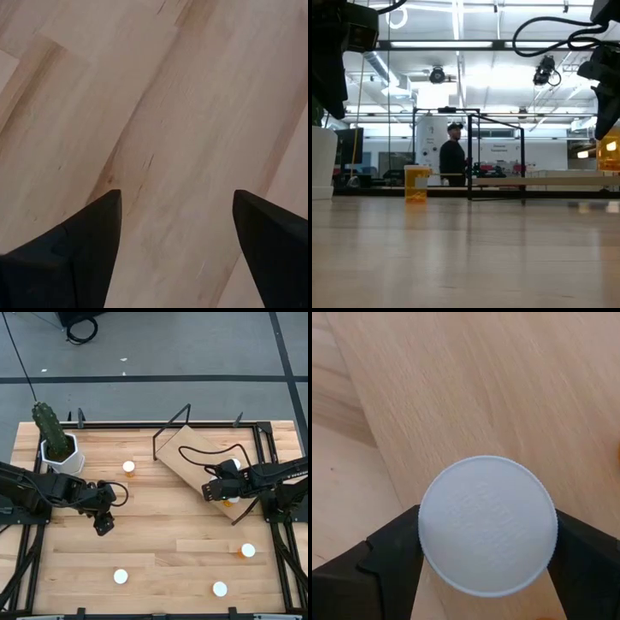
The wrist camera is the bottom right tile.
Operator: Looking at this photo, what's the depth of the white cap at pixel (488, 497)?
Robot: about 9.2cm
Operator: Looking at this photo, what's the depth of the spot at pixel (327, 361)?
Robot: about 25.2cm
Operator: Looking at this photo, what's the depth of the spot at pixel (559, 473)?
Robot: about 16.3cm
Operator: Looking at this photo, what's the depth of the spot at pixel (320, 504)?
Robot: about 22.3cm
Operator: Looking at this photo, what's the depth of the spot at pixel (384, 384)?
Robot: about 18.8cm
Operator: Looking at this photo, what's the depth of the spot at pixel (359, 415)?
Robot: about 23.7cm
